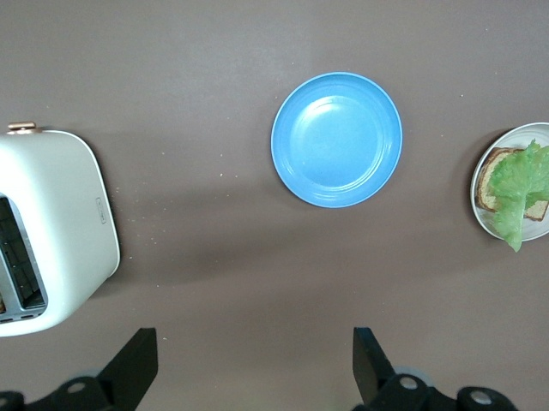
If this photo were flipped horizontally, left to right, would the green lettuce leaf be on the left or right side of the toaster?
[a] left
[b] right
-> [a] left
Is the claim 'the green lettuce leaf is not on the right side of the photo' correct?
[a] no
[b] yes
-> [a] no
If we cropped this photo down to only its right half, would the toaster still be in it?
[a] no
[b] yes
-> [a] no
